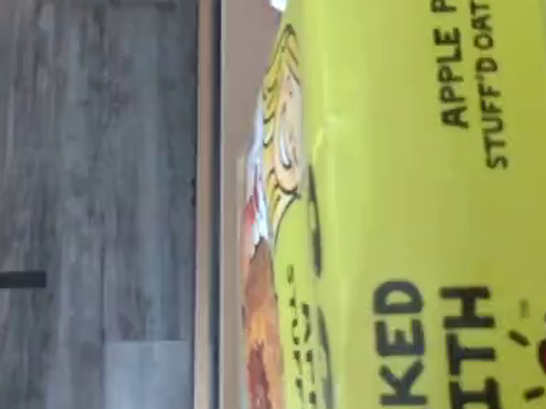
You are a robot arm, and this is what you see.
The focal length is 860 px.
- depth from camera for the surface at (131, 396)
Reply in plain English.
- Estimated at 97.4 cm.
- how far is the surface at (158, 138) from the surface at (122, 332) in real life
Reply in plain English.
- ~23.7 cm
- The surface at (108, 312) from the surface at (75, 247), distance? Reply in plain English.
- approx 8.6 cm
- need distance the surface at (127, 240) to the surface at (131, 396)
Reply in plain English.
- 17.8 cm or so.
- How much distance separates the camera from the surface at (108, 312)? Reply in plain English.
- I'd say 99.4 cm.
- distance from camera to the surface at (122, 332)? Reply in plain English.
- The surface at (122, 332) sits about 99.1 cm away.
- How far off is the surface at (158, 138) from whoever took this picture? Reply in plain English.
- I'd estimate 105.2 cm.
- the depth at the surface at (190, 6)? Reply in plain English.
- Roughly 110.0 cm.
